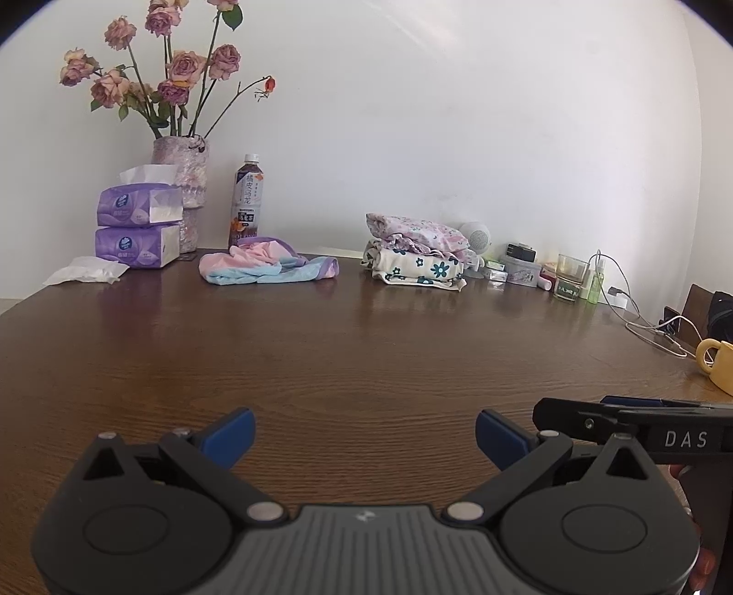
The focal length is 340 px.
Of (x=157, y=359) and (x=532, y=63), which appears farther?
(x=532, y=63)

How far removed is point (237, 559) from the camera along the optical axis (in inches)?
1.68

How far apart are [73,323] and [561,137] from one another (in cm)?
114.6

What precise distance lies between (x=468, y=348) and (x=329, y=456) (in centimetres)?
23.0

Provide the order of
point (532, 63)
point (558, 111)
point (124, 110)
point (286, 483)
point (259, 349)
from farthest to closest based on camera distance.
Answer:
1. point (558, 111)
2. point (532, 63)
3. point (124, 110)
4. point (259, 349)
5. point (286, 483)

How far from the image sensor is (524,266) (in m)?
0.806

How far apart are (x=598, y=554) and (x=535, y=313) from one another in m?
0.585

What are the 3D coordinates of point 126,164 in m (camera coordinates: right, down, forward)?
(-0.561, -0.395, 0.582)

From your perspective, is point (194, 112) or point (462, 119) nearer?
point (194, 112)

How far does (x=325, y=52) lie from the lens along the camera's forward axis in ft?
1.897

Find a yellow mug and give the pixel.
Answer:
(717, 366)

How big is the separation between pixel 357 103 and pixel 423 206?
11.70 inches

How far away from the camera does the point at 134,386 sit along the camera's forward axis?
0.678 feet

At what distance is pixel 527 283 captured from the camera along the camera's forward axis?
2.693 feet

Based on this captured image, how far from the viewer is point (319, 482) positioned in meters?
0.165

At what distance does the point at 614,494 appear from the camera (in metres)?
0.052

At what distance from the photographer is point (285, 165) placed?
680mm

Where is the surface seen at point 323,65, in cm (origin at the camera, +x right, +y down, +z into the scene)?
(-9.6, -60.2, 59.3)

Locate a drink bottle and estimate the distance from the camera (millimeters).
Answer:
[248,202], 631 millimeters

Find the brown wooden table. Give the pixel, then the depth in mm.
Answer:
[367, 348], 327 mm
